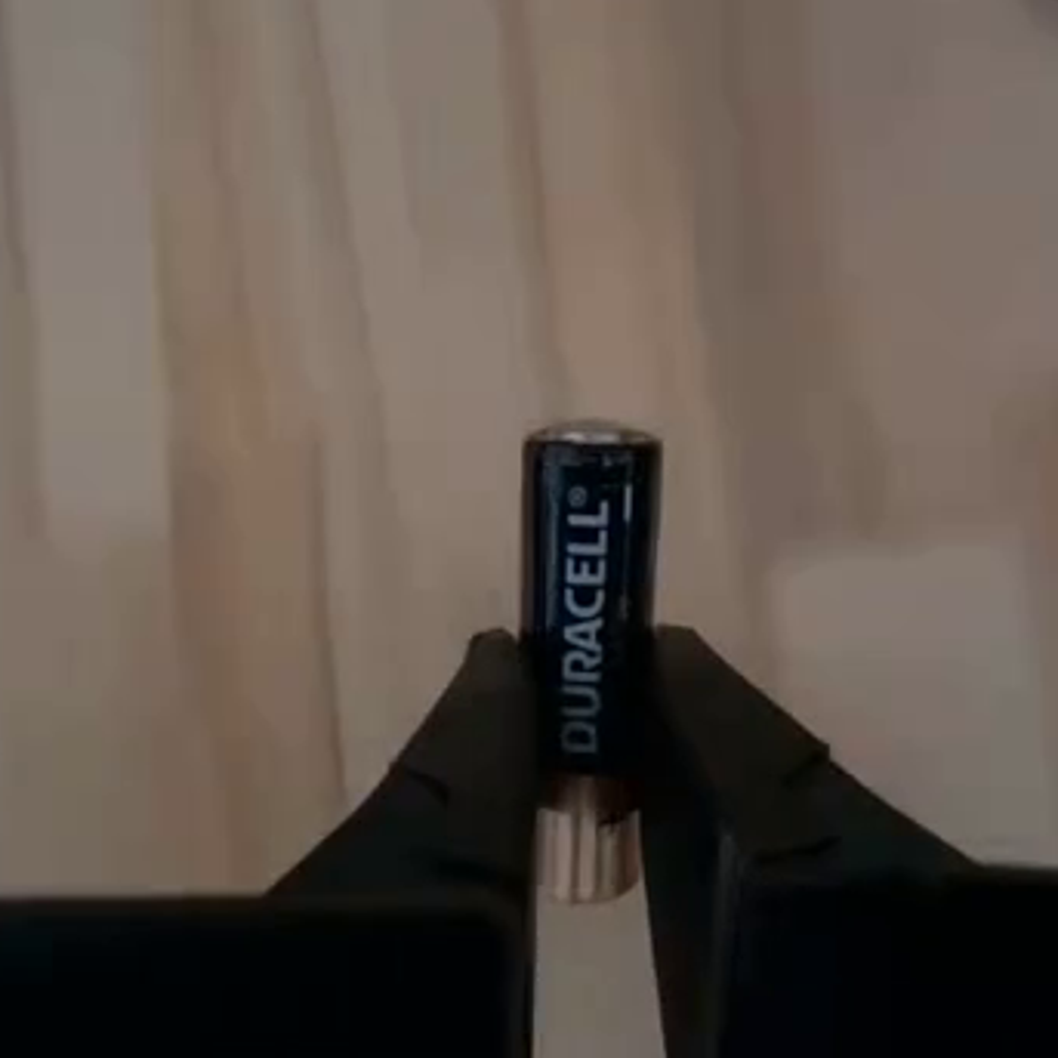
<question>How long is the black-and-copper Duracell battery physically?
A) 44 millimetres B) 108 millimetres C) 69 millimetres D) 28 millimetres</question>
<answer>A</answer>
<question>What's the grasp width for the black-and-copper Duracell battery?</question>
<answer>11 millimetres</answer>
